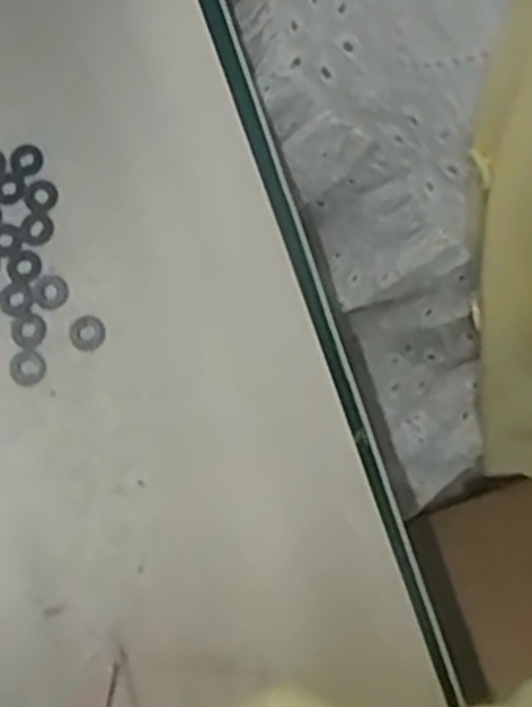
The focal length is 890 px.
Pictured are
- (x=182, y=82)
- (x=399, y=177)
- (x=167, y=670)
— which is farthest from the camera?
(x=399, y=177)

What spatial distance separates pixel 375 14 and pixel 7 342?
151mm

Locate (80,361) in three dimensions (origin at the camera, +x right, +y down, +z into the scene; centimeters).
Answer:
(-5.6, 0.2, 26.6)

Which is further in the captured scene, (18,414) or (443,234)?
(443,234)

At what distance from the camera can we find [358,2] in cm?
27.1

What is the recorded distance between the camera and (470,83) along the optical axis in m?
0.255

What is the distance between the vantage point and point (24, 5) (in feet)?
0.923

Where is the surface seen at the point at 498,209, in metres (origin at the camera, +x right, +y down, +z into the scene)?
(0.068, -0.043, 0.265)

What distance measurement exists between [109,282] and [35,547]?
7.9 cm

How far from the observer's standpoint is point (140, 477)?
0.263 meters

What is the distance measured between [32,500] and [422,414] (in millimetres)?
180

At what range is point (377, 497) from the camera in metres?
0.268

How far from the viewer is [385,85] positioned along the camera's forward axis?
284 millimetres

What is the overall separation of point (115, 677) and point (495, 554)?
32.6 cm

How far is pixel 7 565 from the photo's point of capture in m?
0.255

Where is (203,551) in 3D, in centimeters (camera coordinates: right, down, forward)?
(-1.8, 5.5, 26.2)

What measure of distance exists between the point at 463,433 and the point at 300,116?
15.3cm

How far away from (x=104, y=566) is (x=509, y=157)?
0.530ft

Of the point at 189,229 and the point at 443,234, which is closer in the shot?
the point at 189,229

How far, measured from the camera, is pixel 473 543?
53.4 centimetres

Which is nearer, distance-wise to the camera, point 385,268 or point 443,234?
point 443,234

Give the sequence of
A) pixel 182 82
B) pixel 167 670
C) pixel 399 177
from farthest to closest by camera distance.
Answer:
pixel 399 177 > pixel 182 82 > pixel 167 670

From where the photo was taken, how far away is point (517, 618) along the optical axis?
0.508 m
